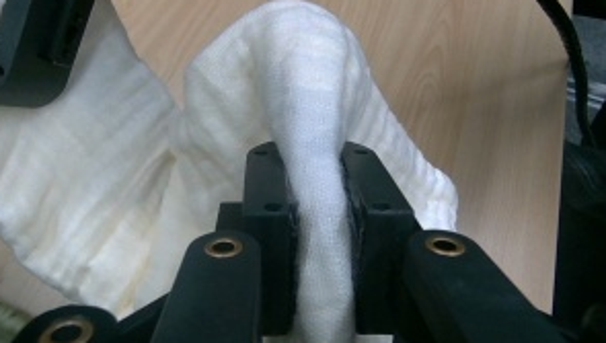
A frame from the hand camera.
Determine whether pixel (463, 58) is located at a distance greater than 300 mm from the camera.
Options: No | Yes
Yes
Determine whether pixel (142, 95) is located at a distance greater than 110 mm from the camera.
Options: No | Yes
Yes
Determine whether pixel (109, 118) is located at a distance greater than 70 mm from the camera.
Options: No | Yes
Yes
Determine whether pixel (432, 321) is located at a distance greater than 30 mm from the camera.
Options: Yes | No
Yes
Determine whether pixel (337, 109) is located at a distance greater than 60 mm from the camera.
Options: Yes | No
Yes
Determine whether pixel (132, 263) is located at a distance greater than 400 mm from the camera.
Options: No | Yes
No
